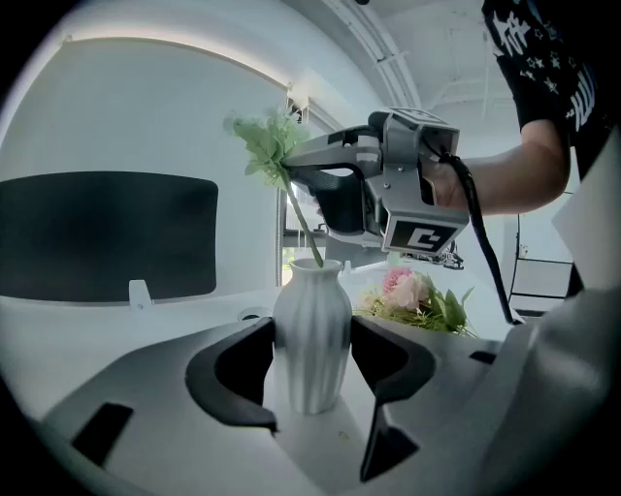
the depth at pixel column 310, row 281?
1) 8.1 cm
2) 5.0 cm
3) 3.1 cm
1)
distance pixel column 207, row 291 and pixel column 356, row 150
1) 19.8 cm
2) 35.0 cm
2)
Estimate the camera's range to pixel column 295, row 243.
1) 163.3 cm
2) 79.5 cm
2)
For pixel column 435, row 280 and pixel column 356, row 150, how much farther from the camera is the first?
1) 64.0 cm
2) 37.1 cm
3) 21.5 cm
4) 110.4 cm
2)
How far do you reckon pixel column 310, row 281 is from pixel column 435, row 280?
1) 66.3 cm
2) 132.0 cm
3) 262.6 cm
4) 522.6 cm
1)
